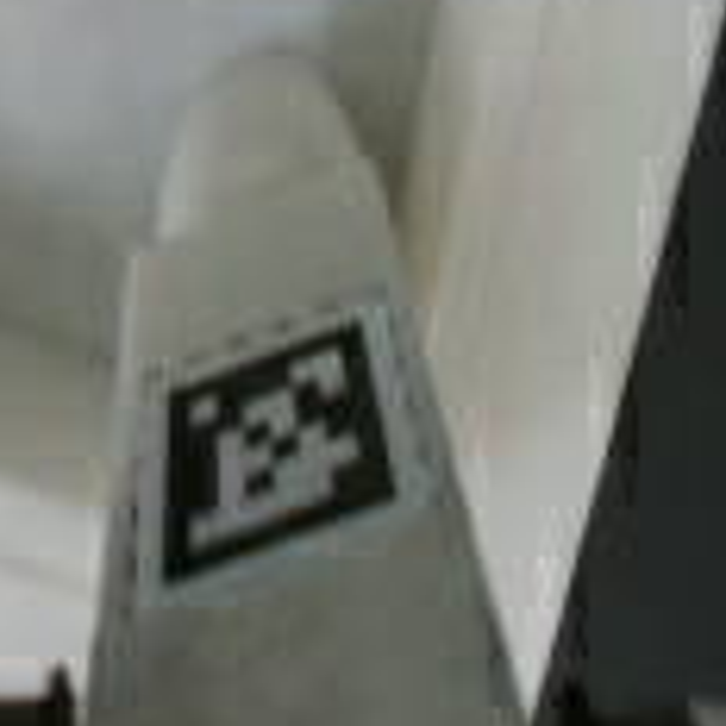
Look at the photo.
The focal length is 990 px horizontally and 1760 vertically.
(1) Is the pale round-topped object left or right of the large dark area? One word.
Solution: Left
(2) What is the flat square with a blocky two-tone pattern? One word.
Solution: Marker
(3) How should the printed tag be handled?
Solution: Leave it flat and uncovered, and avoid scratching or peeling it so its pattern stays readable.
(4) Does the spot at (291, 434) or the spot at (553, 259) sit farther from the camera?
Solution: spot at (553, 259)
